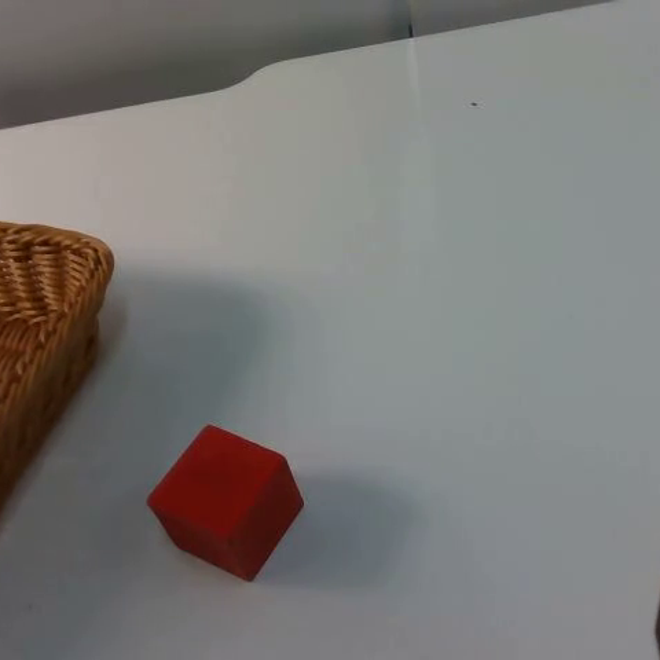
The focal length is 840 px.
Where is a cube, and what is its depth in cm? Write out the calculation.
Location: (227, 498)
Opposite edges: (175, 464), (282, 536)
Apparent size = √((282 - 175)² + (536 - 464)²) = 129 px
True size ≈ 6.5 cm
Distance from the camera = focal length × true size / apparent size = 840 × 6.5 / 129 = 42.3 cm
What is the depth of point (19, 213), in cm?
63.9
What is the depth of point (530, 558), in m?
0.408
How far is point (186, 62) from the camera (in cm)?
76.3
